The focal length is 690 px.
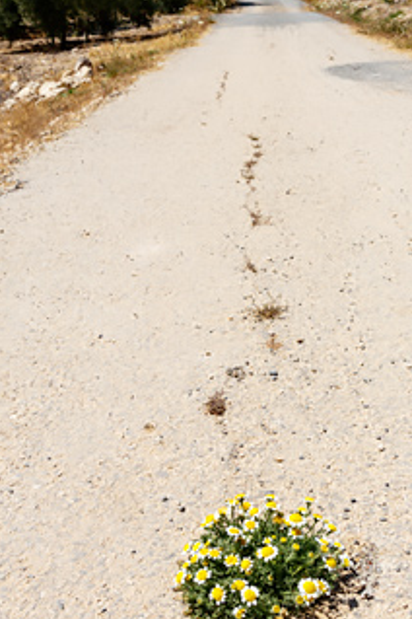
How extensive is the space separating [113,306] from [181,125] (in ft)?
17.4

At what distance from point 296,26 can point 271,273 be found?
21.0 meters

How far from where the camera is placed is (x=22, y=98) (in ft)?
52.6

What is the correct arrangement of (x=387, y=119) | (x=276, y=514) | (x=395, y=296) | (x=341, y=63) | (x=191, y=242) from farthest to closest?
1. (x=341, y=63)
2. (x=387, y=119)
3. (x=191, y=242)
4. (x=395, y=296)
5. (x=276, y=514)

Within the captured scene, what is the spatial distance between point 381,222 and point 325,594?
11.4 ft

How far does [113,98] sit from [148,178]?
206 inches

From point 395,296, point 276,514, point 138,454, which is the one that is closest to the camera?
point 276,514

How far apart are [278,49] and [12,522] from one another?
15.7 meters

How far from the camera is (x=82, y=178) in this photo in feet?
23.5

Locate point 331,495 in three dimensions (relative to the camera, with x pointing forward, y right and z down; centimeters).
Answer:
(279, 50, 73)

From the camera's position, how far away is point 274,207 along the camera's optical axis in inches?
230

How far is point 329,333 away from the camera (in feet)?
12.8

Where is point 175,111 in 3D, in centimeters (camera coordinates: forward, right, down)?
(1003, -44, -290)

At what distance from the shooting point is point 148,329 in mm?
4133

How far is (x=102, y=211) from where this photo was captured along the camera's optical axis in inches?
242

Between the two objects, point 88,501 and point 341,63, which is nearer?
point 88,501

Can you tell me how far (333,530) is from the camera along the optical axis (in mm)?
2451

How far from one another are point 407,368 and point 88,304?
206cm

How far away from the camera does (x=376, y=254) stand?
4806mm

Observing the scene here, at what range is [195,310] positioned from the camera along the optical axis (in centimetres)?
429

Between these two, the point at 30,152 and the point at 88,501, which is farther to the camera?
the point at 30,152

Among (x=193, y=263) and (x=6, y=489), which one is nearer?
(x=6, y=489)

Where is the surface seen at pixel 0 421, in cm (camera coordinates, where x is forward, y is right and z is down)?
(347, -97, 52)
